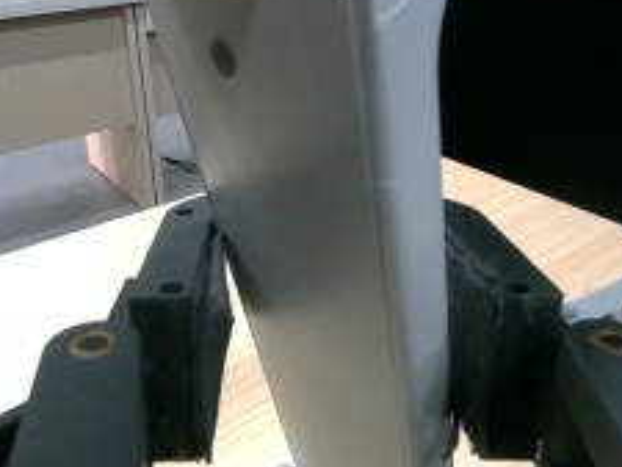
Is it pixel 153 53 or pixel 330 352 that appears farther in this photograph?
pixel 153 53

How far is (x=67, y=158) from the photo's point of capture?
236.6 cm

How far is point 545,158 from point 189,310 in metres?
1.387

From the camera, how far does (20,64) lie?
1.503 meters

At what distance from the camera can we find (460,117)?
1.499 metres

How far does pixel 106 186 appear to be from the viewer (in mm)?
2146

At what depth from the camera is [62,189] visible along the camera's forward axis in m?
2.132

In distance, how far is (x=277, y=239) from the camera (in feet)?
0.263

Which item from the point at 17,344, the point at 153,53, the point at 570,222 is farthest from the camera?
the point at 153,53

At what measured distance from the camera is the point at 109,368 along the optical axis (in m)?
0.065

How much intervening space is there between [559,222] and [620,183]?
29.58 inches

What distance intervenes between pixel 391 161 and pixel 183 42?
1.38 inches

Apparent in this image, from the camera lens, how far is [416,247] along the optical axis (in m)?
0.062

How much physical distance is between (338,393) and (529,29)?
1.359 metres

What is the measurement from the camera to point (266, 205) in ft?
0.258

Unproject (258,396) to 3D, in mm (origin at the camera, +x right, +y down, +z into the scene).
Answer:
(-34, 104, 386)

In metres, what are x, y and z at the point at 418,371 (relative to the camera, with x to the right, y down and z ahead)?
(0.013, 0.016, 0.073)

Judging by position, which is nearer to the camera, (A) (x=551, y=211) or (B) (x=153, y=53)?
(A) (x=551, y=211)

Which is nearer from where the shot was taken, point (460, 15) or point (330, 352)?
point (330, 352)

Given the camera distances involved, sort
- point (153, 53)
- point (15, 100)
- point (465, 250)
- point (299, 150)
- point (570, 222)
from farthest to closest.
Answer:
point (153, 53), point (15, 100), point (570, 222), point (465, 250), point (299, 150)

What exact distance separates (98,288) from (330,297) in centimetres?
44.9

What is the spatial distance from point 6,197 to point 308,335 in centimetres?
226.7

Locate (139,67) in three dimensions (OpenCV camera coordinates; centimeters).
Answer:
(-49.8, -48.1, 169.0)
